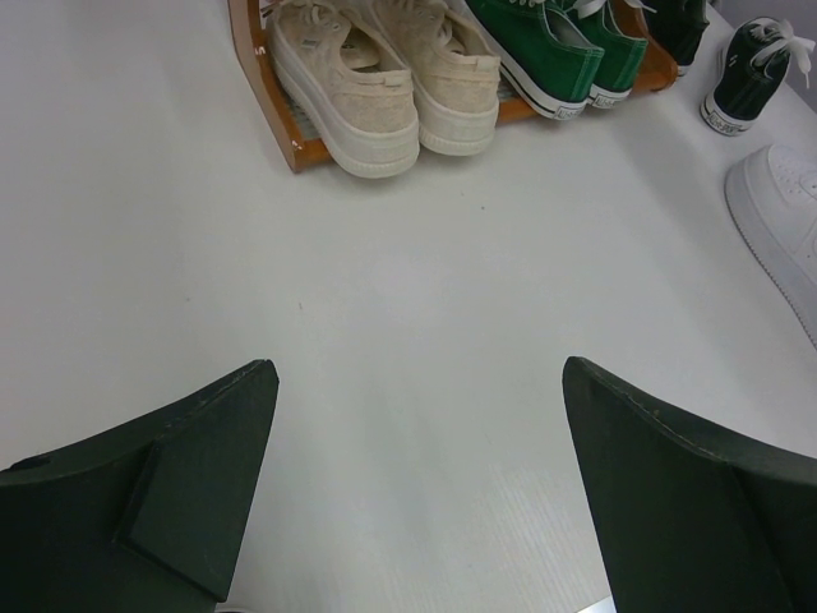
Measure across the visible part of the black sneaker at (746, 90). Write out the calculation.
Actual size ≈ 14.4 cm
Endpoints: (716, 131), (792, 30)
Apparent size = sqrt((792 - 716)^2 + (131 - 30)^2) = 126 px
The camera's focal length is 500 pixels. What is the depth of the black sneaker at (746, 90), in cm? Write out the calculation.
Distance = focal length * actual size / apparent size = 500 * 14.4 / 126 = 57.1 cm
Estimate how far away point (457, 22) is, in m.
0.454
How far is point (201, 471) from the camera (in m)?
0.099
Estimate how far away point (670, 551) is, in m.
0.085
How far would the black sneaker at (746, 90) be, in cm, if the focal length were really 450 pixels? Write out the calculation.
Distance = focal length * actual size / apparent size = 450 * 14.4 / 126 = 51.4 cm
